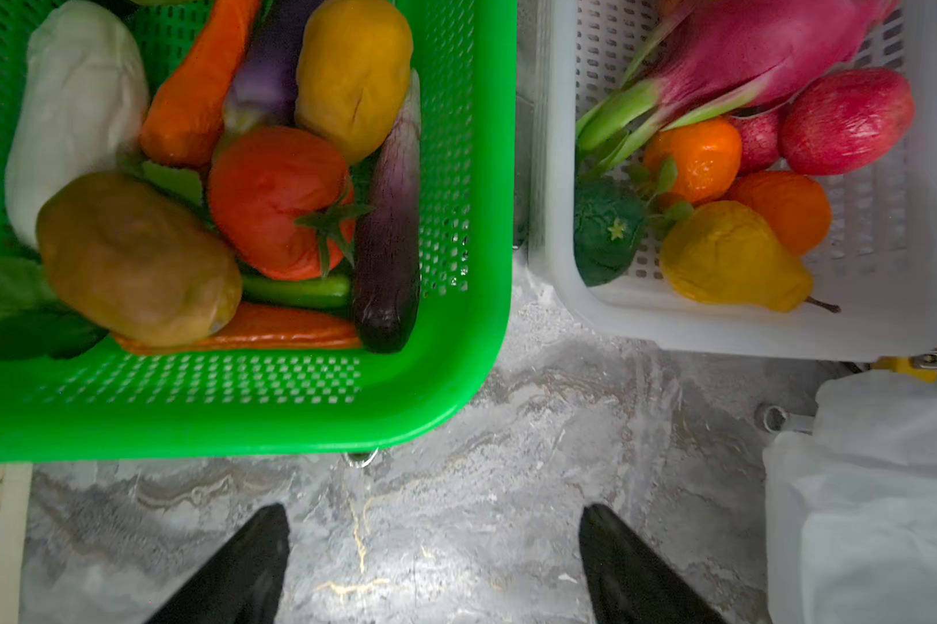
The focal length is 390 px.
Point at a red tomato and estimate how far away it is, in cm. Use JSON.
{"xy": [278, 199], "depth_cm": 17.6}
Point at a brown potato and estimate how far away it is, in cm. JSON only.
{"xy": [134, 257], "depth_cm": 15.6}
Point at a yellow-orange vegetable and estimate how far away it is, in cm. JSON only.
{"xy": [353, 76], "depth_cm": 19.7}
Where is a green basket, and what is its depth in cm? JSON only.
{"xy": [252, 427], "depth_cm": 15.3}
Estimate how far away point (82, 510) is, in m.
0.22
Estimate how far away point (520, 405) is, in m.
0.28
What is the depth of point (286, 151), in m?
0.18
